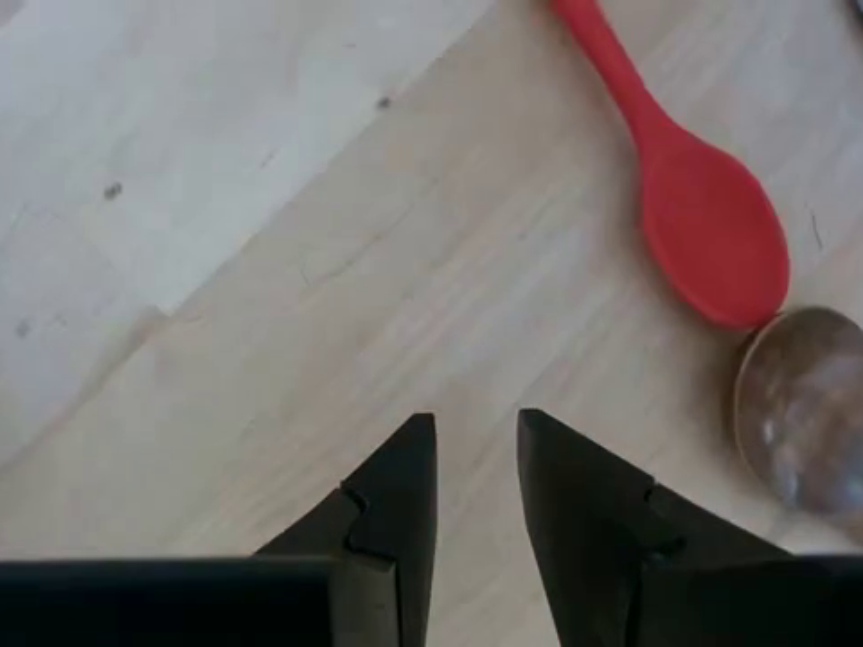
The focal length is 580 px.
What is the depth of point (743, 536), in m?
0.062
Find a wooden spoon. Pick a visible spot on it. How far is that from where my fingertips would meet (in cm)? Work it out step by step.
Where the fingertips would meet: at (472, 431), depth ≈ 11.0 cm
Wooden spoon: at (815, 412), depth ≈ 17.5 cm
Ahead = object depth − fingertip depth = 17.5 − 11.0 = 6.5 cm
Right of the fingertips ≈ 11.1 cm
Down from the fingertips ≈ 0.6 cm
Distance = √(ahead² + right² + down²) = √(6.5² + 11.1² + 0.6²) = 12.9 cm
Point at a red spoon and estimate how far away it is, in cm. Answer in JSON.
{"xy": [714, 236], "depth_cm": 18.0}
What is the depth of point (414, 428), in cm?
9.7
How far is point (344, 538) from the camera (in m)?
0.061
